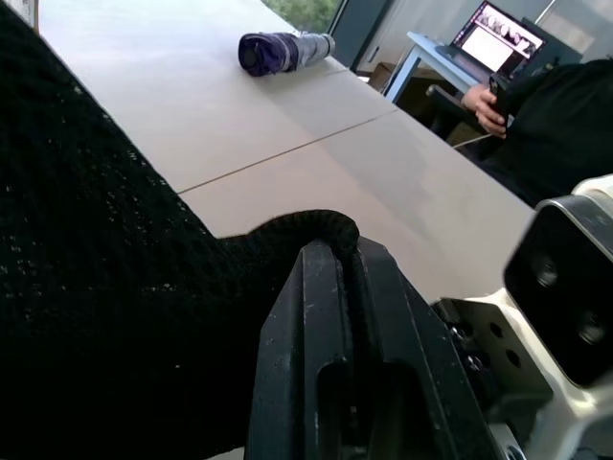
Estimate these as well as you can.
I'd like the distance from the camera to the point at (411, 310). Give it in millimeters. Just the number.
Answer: 68
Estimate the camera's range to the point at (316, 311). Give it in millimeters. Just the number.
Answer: 66
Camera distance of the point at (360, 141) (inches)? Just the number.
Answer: 18
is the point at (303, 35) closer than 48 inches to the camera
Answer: yes
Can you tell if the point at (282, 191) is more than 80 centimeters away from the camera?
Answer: no
